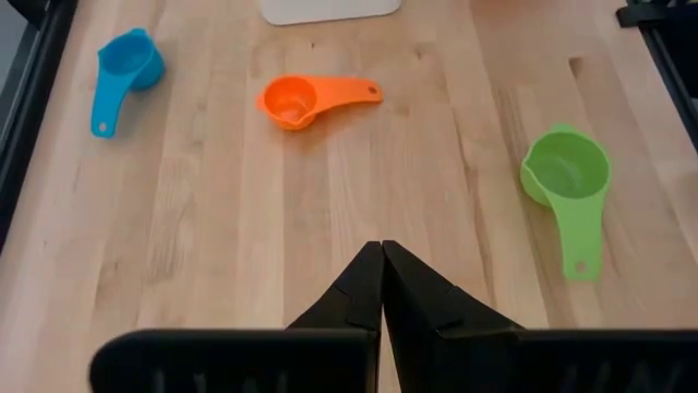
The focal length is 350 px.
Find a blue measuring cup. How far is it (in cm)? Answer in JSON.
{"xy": [132, 63], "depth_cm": 42.1}
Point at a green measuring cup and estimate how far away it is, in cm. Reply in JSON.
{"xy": [565, 167], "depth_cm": 34.5}
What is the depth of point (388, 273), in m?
0.09
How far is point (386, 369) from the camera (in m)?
0.30
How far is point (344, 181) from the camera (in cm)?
36.7
